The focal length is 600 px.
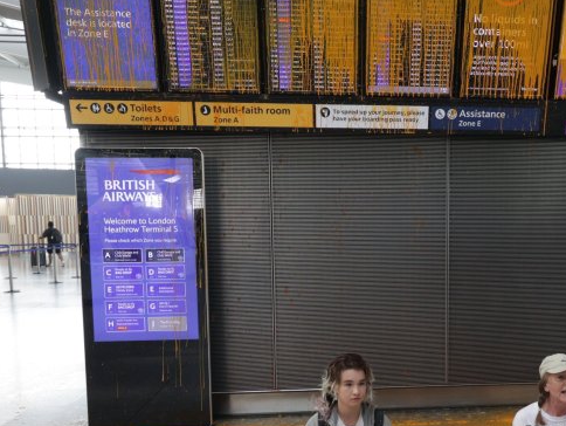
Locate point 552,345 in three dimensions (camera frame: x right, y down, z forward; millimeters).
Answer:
(2797, 1374, 5833)

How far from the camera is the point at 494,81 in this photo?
220 inches

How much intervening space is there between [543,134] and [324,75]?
218cm

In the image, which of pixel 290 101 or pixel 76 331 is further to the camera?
pixel 76 331

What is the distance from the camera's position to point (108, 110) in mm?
5704

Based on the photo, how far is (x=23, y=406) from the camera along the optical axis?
6.71 m

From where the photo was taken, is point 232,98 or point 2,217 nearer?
point 232,98

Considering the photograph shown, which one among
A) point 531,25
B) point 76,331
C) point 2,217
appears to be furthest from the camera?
point 2,217

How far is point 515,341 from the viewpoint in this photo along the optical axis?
19.2 feet

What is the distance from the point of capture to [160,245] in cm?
552

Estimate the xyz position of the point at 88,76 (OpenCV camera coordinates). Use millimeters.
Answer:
(-1639, -1156, 5632)

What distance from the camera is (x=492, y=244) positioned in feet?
19.4

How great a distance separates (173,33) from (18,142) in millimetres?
42956

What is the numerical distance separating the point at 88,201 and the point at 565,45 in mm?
4537

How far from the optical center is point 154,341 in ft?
18.1

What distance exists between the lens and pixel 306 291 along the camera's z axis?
6013mm

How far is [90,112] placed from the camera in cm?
571

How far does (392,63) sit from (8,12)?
76.2ft

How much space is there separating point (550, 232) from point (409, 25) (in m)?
2.50

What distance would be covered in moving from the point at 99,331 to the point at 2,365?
389 centimetres

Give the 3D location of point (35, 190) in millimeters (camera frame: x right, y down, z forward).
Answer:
(-14735, -1228, 39540)

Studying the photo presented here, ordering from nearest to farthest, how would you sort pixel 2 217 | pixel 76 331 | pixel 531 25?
pixel 531 25, pixel 76 331, pixel 2 217
